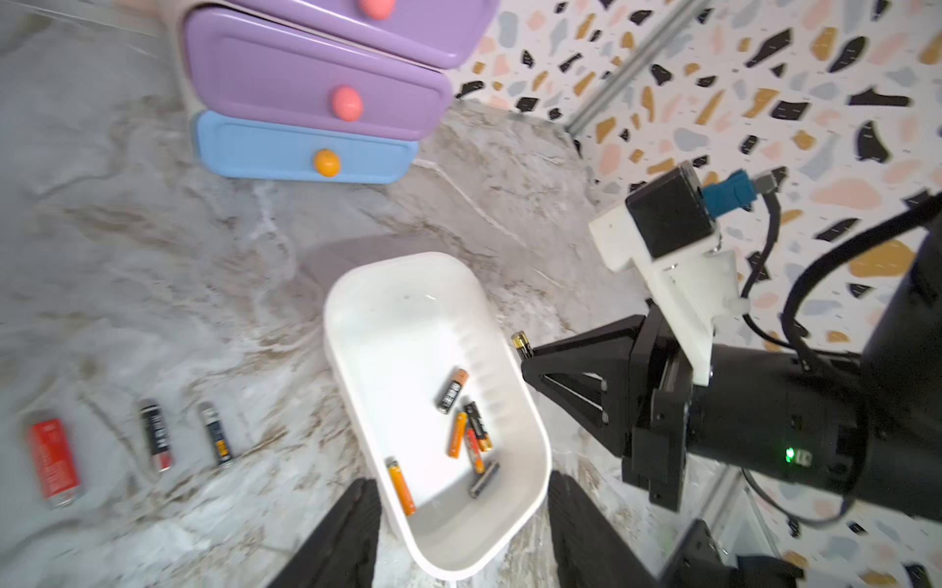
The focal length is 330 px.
[INFO] required lateral move for the grey battery @ (488,474): right
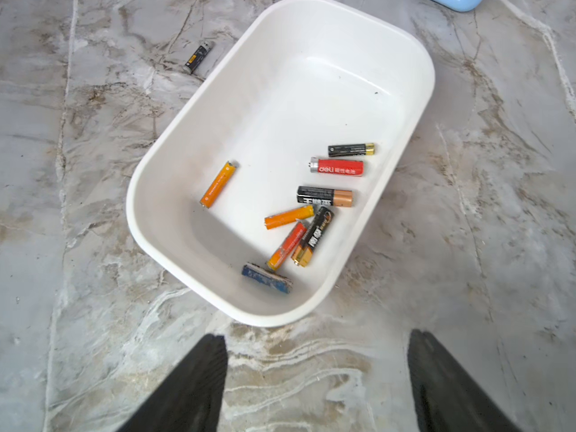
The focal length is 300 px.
[INFO] required lateral move for the plain orange battery @ (296,235): left
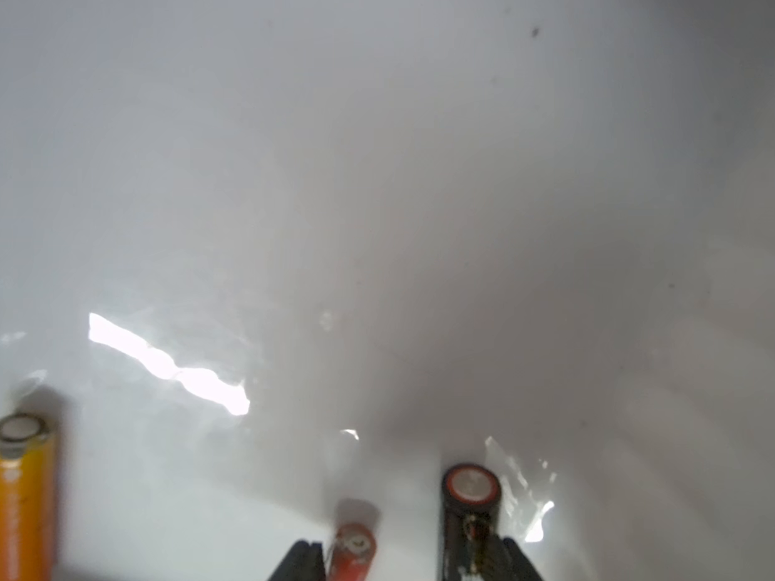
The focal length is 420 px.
[INFO] required lateral move for the orange cylindrical battery @ (19,439): left
